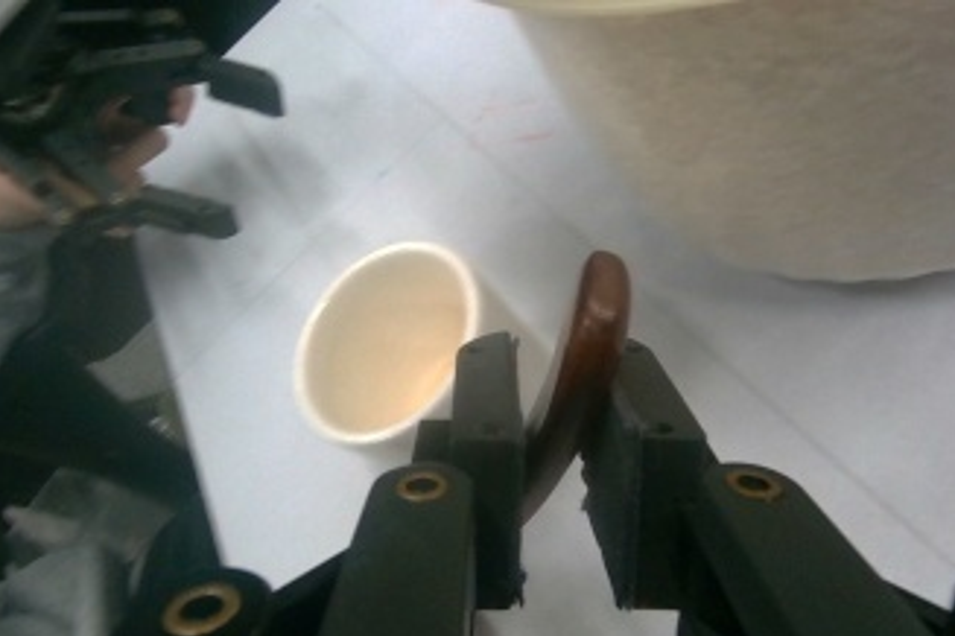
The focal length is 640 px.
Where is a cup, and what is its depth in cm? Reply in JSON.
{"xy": [386, 342], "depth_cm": 21.3}
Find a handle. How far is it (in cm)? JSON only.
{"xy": [597, 328], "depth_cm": 8.6}
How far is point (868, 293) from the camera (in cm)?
18.6
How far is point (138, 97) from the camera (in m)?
0.317
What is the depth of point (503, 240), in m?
0.269
